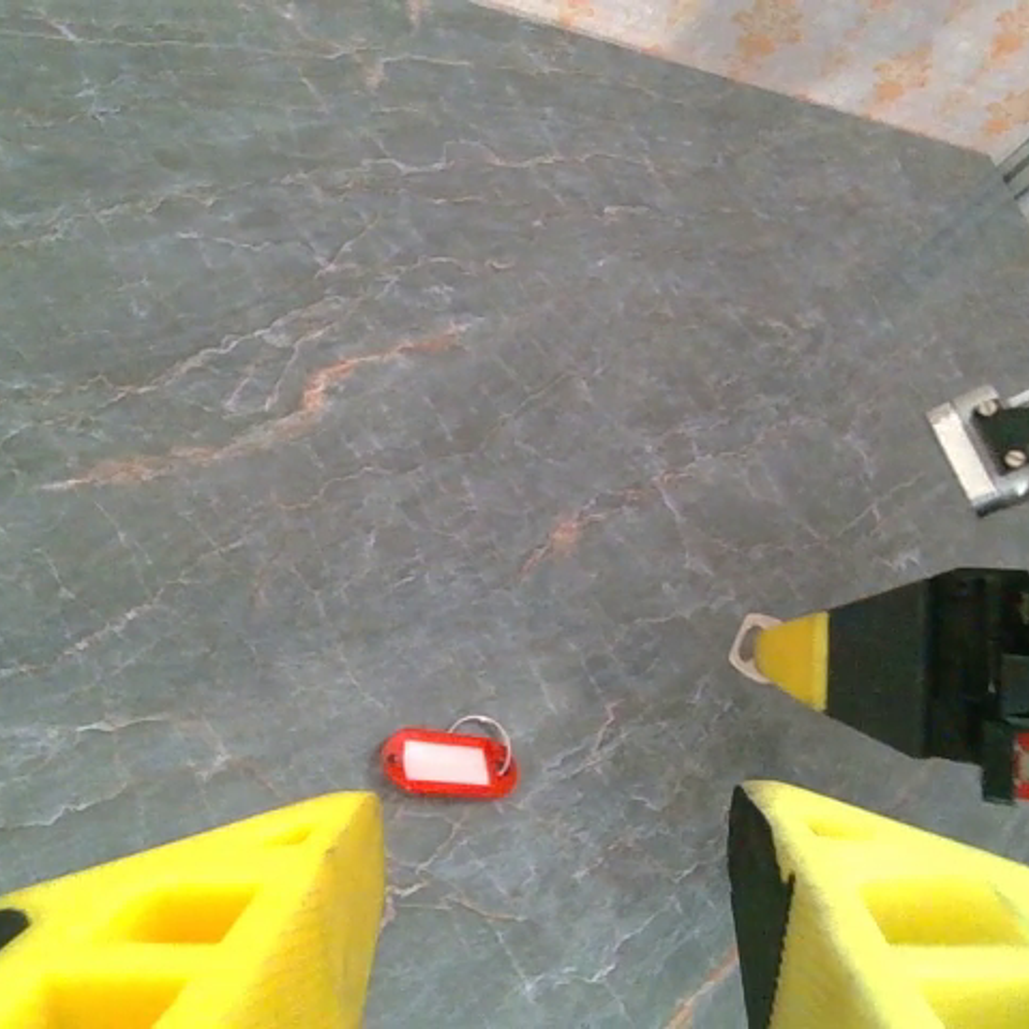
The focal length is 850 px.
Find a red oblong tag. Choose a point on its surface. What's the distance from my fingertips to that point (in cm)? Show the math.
Where the fingertips would meet: pixel (555, 828), depth ≈ 9.4 cm
Red oblong tag: pixel (429, 762), depth ≈ 27.5 cm
Forward = object depth − fingertip depth = 27.5 − 9.4 = 18.1 cm
Right of the fingertips ≈ -3.9 cm
Down from the fingertips ≈ 4.5 cm
Distance = √(forward² + right² + down²) = √(18.1² + (-3.9)² + 4.5²) = 19.1 cm
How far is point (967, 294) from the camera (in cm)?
61.2
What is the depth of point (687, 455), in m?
0.403
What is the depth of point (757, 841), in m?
0.081
